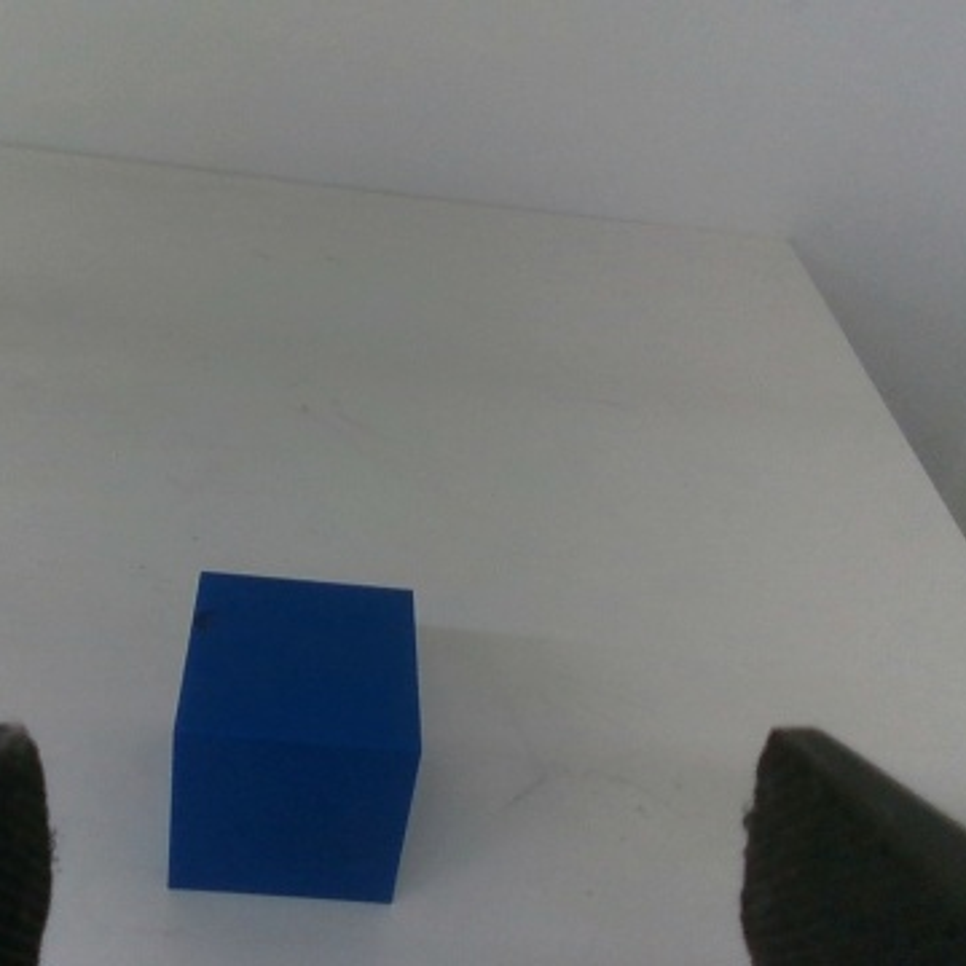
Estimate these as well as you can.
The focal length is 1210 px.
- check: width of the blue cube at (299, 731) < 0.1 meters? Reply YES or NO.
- YES
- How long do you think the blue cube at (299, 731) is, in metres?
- About 0.068 meters
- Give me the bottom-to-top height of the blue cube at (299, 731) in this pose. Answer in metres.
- About 0.053 meters
